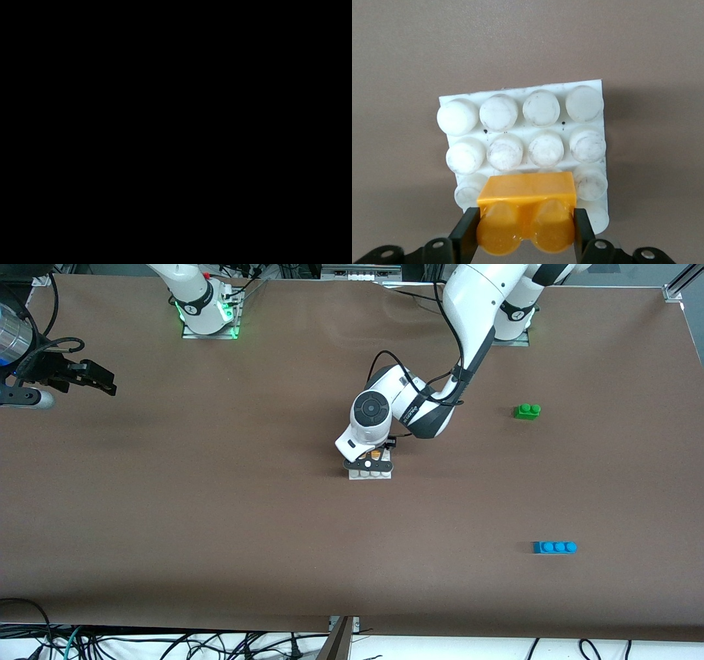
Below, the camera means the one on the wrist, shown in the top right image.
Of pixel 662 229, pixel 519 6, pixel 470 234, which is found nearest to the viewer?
pixel 470 234

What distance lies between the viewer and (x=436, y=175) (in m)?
0.229

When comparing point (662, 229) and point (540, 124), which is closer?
point (540, 124)

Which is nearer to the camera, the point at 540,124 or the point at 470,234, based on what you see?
the point at 470,234

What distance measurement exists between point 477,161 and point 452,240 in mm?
82

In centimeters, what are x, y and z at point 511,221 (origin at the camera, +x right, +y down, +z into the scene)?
(-0.9, 5.1, 14.4)

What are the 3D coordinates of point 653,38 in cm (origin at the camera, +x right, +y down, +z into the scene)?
(9.6, -7.1, 18.4)

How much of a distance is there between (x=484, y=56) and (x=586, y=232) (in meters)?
0.145

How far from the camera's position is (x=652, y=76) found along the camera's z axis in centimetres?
19.1

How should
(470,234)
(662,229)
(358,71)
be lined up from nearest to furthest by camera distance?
(470,234)
(358,71)
(662,229)

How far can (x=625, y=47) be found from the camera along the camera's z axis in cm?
18.7

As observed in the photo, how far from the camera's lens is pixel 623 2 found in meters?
0.179

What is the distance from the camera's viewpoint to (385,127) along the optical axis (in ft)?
0.719

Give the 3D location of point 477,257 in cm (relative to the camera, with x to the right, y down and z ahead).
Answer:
(-4.8, 12.2, 25.1)

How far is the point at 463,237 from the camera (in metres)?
0.129

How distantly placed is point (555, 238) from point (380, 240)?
196 millimetres

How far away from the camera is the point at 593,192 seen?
19.5cm

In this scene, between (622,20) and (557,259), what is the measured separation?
0.221 meters

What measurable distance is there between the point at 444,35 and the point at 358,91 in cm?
8.7

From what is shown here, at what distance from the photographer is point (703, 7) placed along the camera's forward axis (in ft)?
0.575

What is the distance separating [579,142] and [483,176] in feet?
0.270

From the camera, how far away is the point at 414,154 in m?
0.225

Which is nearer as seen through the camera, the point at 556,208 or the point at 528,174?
the point at 556,208
